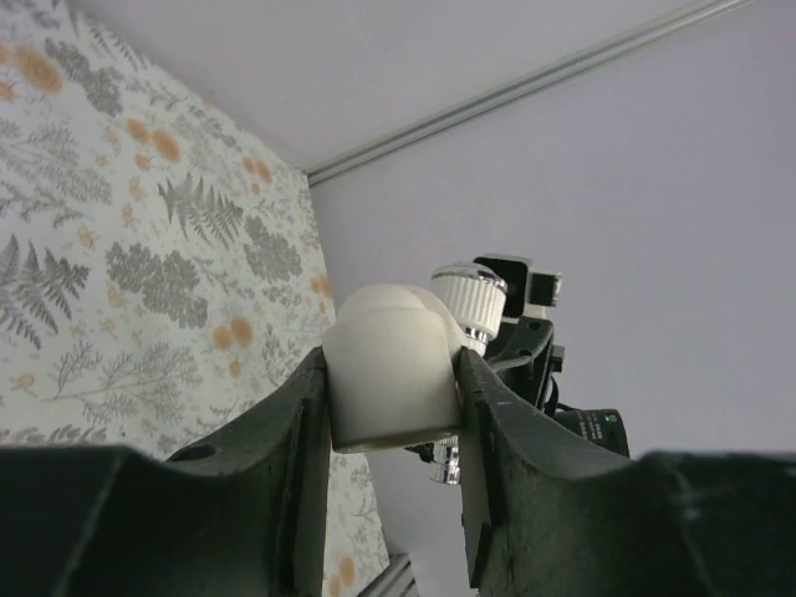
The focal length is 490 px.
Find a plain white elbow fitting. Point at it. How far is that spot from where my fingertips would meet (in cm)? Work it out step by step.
Where the fingertips would meet: at (398, 364), depth ≈ 14.9 cm
Plain white elbow fitting: at (393, 342), depth ≈ 12.7 cm
Ahead = object depth − fingertip depth = 12.7 − 14.9 = -2.2 cm
Right of the fingertips ≈ -0.1 cm
Down from the fingertips ≈ -0.9 cm
Straight-line distance = √(ahead² + right² + down²) = √((-2.2)² + (-0.1)² + (-0.9)²) = 2.4 cm
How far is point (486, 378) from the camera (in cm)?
11.6
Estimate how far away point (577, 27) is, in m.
0.771
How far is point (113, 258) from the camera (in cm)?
45.6
